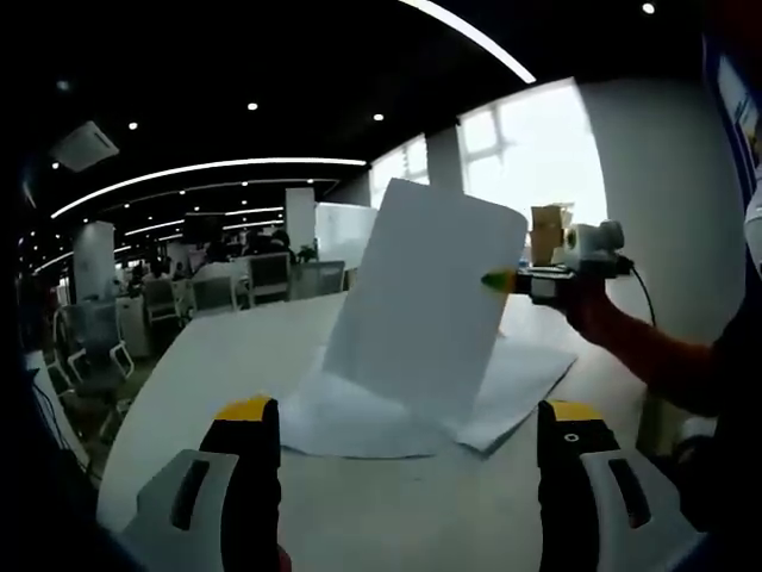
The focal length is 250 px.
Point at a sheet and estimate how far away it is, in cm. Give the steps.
Position in the image: (419, 318)
Opposite edges: (359, 275), (498, 324)
Span in pixels = sqrt((498 - 359)**2 + (324 - 275)**2) = 147 px
Physical span ~ 20.1 cm
Depth = focal length * physical span / span in pixels = 250 * 20.1 / 147 = 34.2 cm
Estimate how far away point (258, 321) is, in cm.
74.6
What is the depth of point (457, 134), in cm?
283.8
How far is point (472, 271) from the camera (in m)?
0.322
